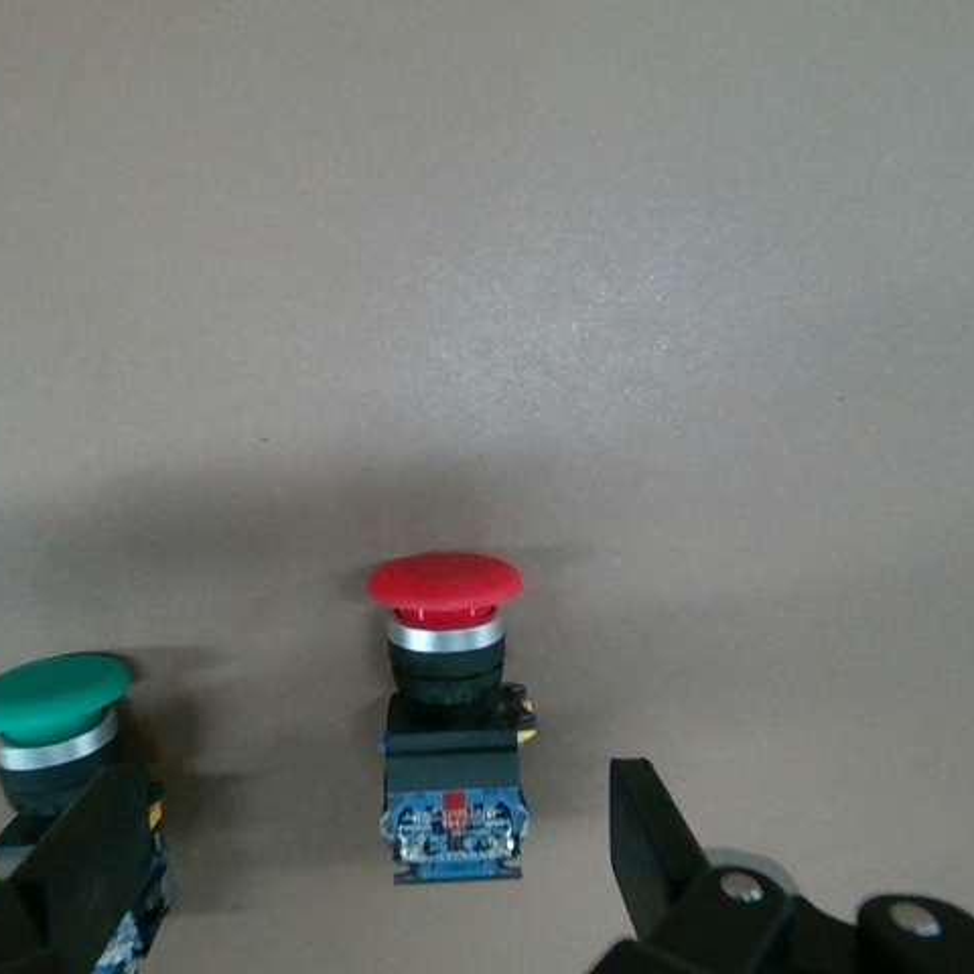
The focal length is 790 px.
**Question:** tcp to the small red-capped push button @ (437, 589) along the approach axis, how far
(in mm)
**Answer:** 34

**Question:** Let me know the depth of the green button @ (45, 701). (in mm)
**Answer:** 194

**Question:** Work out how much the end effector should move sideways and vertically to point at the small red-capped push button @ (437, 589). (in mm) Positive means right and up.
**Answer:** (+13, +32)

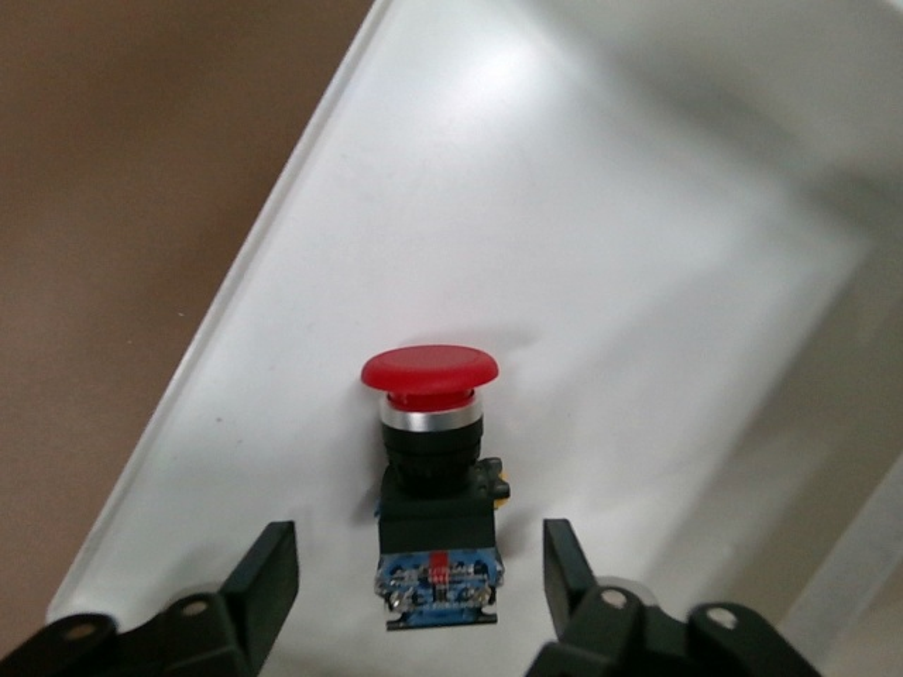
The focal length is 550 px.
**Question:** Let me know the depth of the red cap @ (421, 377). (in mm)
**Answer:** 148

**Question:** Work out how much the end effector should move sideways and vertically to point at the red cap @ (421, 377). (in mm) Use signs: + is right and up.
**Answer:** (+2, +51)

